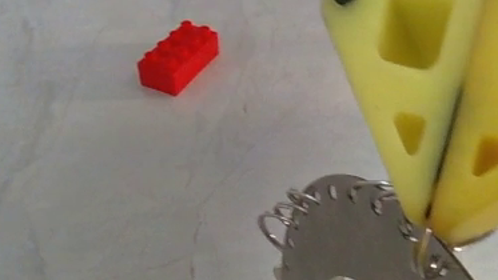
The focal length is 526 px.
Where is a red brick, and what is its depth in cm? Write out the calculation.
Position in the image: (178, 56)
Opposite edges: (148, 87), (209, 27)
Size in the image = sqrt((209 - 148)**2 + (87 - 27)**2) = 86 px
Actual size ~ 6.7 cm
Depth = focal length * actual size / size in the image = 526 * 6.7 / 86 = 41.0 cm
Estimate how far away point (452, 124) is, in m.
0.074
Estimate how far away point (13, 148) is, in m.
0.341
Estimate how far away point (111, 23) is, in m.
0.446
